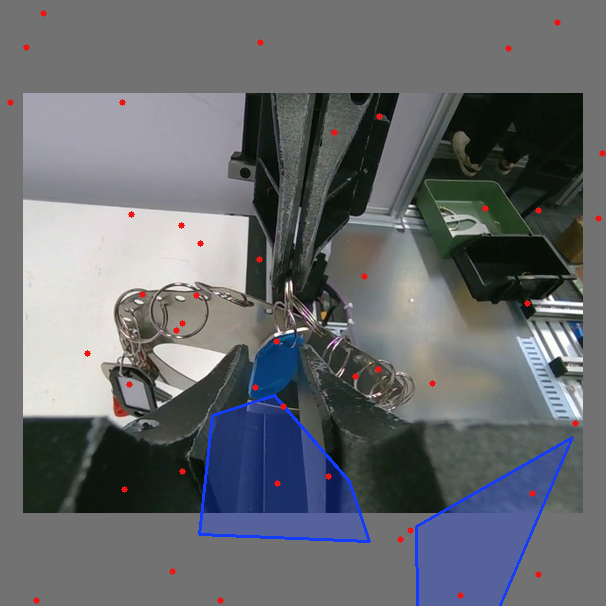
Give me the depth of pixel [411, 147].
751 mm
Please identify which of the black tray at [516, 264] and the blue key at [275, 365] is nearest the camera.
the blue key
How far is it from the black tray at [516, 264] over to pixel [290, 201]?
816 mm
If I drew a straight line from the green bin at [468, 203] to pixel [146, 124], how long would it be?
738 mm
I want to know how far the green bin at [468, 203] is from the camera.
939 mm
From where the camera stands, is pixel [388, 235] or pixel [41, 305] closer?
pixel [41, 305]
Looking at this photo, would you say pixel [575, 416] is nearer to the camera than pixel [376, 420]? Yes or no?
no
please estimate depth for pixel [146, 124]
668 mm
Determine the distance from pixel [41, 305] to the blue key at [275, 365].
588 mm
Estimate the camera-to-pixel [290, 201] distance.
146 mm
